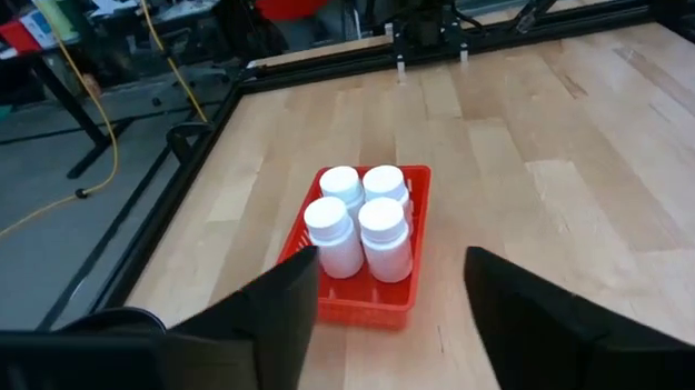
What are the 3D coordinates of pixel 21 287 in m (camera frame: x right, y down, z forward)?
(-1.619, 0.459, 1.762)

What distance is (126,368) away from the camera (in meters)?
0.036

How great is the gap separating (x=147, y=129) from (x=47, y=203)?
87.6 cm

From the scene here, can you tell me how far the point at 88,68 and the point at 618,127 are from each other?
155.36 inches

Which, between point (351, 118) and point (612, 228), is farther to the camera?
point (351, 118)

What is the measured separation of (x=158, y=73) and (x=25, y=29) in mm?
1380

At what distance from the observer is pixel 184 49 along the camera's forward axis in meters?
3.100

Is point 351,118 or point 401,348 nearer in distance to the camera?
point 401,348

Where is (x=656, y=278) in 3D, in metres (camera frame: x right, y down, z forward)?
(0.242, 0.065, 0.277)

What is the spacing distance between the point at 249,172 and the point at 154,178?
2.063 metres

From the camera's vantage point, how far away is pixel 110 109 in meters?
3.326

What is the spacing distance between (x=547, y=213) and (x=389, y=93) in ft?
1.089

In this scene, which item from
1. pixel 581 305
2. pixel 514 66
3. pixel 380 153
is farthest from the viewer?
pixel 514 66

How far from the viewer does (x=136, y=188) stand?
7.306 feet

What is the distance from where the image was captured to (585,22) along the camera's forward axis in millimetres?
594

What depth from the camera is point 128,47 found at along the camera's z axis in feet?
10.129

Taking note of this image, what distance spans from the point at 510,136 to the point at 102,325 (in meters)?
0.452

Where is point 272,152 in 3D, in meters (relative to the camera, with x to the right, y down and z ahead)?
(-0.110, -0.062, 0.533)

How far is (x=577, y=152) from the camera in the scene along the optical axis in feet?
1.301

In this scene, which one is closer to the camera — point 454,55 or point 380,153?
point 380,153

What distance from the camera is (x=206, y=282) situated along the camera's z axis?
1.222 feet

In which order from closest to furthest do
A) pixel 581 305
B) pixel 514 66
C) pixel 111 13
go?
1. pixel 581 305
2. pixel 514 66
3. pixel 111 13

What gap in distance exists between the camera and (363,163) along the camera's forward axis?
1.529 ft
